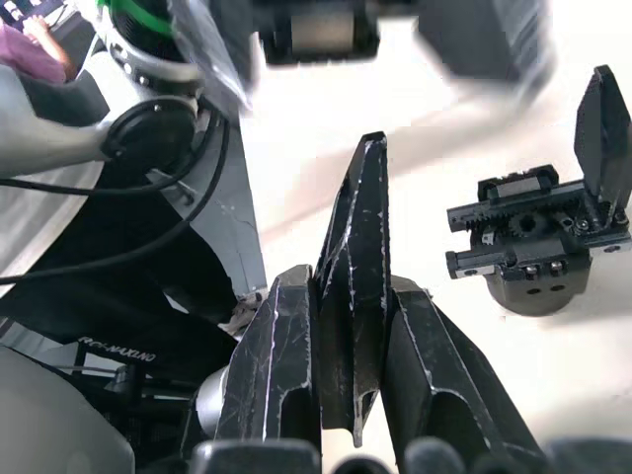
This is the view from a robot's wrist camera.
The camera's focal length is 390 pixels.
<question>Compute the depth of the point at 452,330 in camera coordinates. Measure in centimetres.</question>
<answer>About 6.7 centimetres</answer>
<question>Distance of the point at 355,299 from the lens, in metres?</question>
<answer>About 0.071 metres</answer>
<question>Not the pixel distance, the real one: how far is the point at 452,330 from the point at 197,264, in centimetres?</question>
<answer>About 83.1 centimetres</answer>
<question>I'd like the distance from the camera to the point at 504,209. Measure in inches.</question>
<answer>About 7.0 inches</answer>
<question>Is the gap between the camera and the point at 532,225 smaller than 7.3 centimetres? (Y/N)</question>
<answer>N</answer>
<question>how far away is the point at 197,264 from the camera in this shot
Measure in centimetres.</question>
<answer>About 84.5 centimetres</answer>
